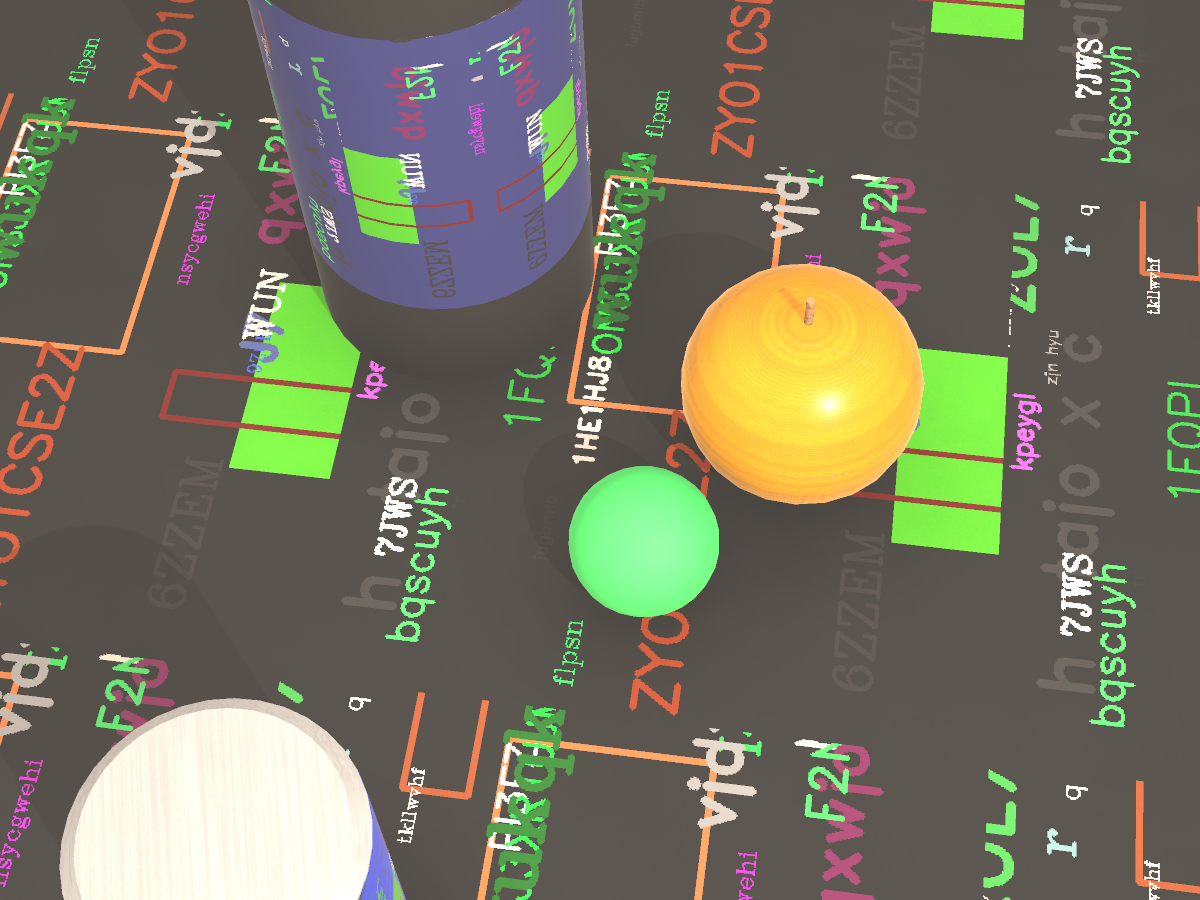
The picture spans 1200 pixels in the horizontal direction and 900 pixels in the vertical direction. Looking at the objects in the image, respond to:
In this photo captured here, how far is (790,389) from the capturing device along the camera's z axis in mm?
536

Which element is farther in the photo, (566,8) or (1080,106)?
(1080,106)

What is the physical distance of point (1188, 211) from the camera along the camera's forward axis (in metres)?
0.637

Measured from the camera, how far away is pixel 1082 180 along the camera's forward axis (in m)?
0.644

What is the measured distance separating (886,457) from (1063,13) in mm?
216

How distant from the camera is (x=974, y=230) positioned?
0.635m

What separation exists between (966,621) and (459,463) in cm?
15.8

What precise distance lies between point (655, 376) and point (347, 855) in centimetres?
23.9

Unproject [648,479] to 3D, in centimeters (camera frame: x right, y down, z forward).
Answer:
(1.3, 0.8, 54.5)

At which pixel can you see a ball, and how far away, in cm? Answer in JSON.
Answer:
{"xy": [644, 541], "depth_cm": 53.5}

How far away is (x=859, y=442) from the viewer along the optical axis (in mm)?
542

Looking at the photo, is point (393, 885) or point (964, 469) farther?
point (964, 469)

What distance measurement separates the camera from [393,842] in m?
0.536

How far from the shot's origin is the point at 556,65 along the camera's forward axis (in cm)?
51.6

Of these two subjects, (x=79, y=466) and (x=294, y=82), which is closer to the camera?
(x=294, y=82)

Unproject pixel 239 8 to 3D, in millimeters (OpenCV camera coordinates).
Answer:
(-127, -156, 693)

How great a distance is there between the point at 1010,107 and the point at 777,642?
0.215 metres

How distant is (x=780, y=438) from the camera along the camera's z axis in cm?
54.0
